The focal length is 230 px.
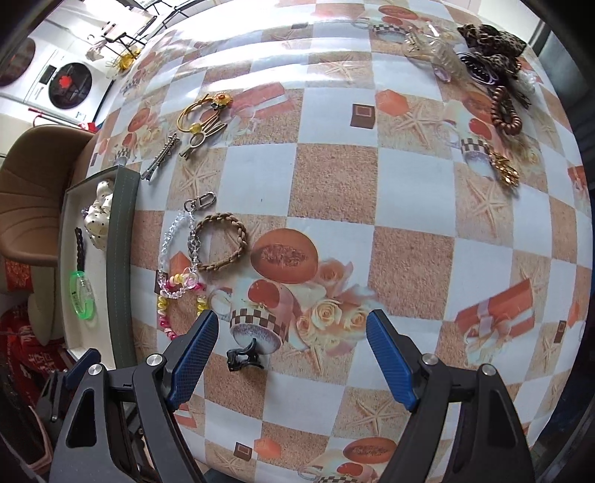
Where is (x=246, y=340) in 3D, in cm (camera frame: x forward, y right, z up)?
(18.1, -3.8, -7.3)

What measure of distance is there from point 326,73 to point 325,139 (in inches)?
3.23

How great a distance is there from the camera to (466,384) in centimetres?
5.5

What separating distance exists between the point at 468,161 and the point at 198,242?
0.248 meters

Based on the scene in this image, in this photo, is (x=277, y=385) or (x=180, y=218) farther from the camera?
(x=180, y=218)

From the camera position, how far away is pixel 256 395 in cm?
17.8

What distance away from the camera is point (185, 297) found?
0.655 feet

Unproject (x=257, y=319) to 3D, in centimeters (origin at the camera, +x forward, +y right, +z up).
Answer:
(17.9, -2.7, -5.3)

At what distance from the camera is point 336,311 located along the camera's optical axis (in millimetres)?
164

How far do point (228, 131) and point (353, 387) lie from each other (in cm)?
25.4

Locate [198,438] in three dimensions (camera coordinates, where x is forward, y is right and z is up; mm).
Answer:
(193, -112, -224)

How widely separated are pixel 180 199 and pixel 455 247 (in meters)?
0.248

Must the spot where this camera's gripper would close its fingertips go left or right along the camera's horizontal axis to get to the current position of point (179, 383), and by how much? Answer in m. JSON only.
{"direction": "left", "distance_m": 0.041}

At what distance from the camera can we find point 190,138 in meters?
0.195

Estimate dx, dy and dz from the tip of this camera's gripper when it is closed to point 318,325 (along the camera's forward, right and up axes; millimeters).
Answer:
(38, 20, -18)

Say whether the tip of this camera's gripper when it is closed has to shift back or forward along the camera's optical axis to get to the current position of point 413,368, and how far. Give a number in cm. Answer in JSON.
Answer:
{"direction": "back", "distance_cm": 6.3}

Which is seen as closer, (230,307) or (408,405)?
(408,405)

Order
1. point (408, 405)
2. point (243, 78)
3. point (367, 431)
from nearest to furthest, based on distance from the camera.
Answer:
point (408, 405)
point (367, 431)
point (243, 78)

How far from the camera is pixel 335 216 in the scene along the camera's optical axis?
0.166m

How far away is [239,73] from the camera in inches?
7.64

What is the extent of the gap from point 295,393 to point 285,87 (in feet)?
0.923

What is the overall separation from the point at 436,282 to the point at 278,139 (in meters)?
0.172

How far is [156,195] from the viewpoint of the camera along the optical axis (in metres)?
0.214

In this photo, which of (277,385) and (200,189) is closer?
(277,385)

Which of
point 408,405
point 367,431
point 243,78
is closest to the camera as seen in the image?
point 408,405

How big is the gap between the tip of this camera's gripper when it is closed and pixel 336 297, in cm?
4.8

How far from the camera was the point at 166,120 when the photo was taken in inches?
8.59
